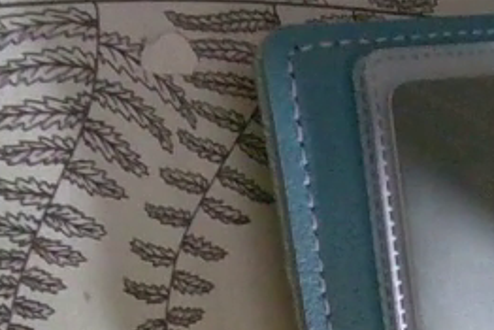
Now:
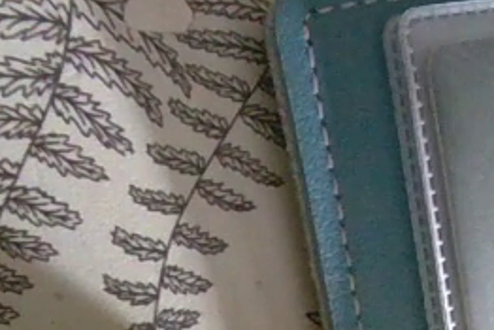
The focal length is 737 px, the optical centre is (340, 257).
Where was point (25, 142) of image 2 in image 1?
[60, 167]
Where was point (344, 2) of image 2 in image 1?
[322, 42]
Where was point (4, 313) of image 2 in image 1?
[42, 310]
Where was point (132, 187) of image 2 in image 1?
[148, 204]
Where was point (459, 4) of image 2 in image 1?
[418, 48]
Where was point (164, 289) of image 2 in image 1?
[174, 290]
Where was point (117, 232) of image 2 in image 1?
[135, 242]
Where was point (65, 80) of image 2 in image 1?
[92, 115]
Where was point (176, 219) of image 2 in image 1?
[184, 231]
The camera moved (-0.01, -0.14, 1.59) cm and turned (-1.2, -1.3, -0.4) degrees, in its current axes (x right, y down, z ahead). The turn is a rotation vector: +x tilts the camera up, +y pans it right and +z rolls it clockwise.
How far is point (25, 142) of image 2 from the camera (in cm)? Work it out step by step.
In image 1: (60, 167)
Lens distortion: small
Without the rotation = (60, 167) rotated by (1.2, 1.3, 0.4) degrees = (79, 150)
Disparity in x = 79 - 25 = 54 px
Pixels from centre = 79 - 340 = -261 px
Depth = (focal length * move right - pixels from centre * move ahead) / disparity = (737 * (-0.01) - (-261) * 1.59) / 54 = (-7.37 - (-414.99)) / 54 = 407.62 / 54 = 7.5 cm
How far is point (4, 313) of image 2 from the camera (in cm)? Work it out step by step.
In image 1: (42, 310)
Lens distortion: small
Without the rotation = (42, 310) rotated by (1.2, 1.3, 0.4) degrees = (61, 292)
Disparity in x = 61 - 4 = 57 px
Pixels from centre = 61 - 340 = -279 px
Depth = (focal length * move right - pixels from centre * move ahead) / disparity = (737 * (-0.01) - (-279) * 1.59) / 57 = (-7.37 - (-443.61)) / 57 = 436.24 / 57 = 7.7 cm
